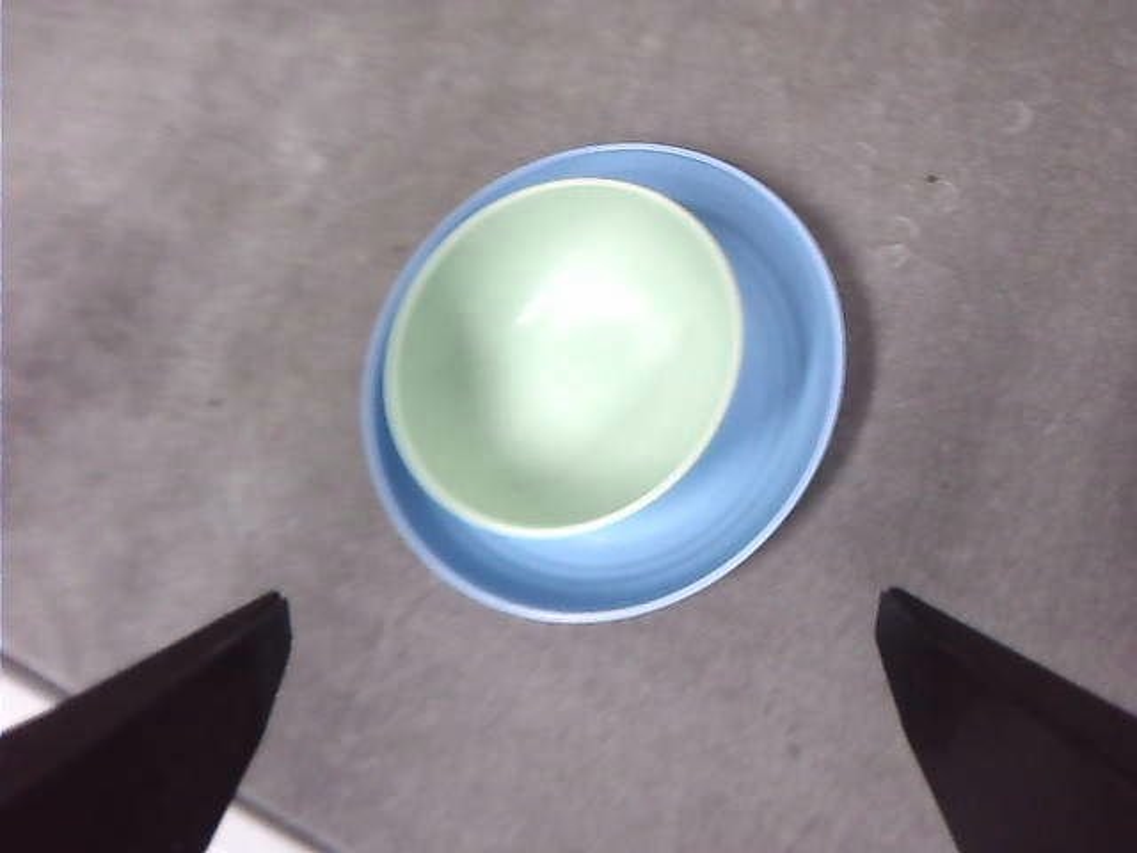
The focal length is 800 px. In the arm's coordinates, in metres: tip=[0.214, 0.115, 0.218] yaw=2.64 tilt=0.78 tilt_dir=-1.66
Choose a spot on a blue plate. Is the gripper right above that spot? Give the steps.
Blue plate: pixel (633, 567)
Spot straight below the gripper: (771, 667)
Offset right in the image: about -0.050 m
Offset up in the image: about 0.037 m
Image right, in the arm's axes = (cos(yaw), sin(yaw)) = (cos(2.64), sin(2.64)) = (-0.877, 0.481)
Image up, in the arm's axes = (-sin(yaw), cos(yaw)) = (-0.481, -0.877)
Move = offset right * image right + offset up * image up = -0.050 * (-0.877, 0.481) + 0.037 * (-0.481, -0.877) = (0.026, -0.056) m
Target = tip + move = (0.214, 0.115) + (0.026, -0.056) = (0.240, 0.059) m
Distance to move = sqrt(0.026^2 + (-0.056)^2) = 0.062 m
Lined up (within 0.02 m)? 0.062 >= 0.02, so no
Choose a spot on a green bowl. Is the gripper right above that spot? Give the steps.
Green bowl: pixel (565, 345)
Spot straight below the gripper: (771, 667)
Offset right in the image: about -0.079 m
Offset up in the image: about 0.135 m
Image right, in the arm's axes = (cos(yaw), sin(yaw)) = (cos(2.64), sin(2.64)) = (-0.877, 0.481)
Image up, in the arm's axes = (-sin(yaw), cos(yaw)) = (-0.481, -0.877)
Move = offset right * image right + offset up * image up = -0.079 * (-0.877, 0.481) + 0.135 * (-0.481, -0.877) = (0.004, -0.156) m
Target = tip + move = (0.214, 0.115) + (0.004, -0.156) = (0.218, -0.041) m
Distance to move = sqrt(0.004^2 + (-0.156)^2) = 0.156 m
Lined up (within 0.02 m)? 0.156 >= 0.02, so no
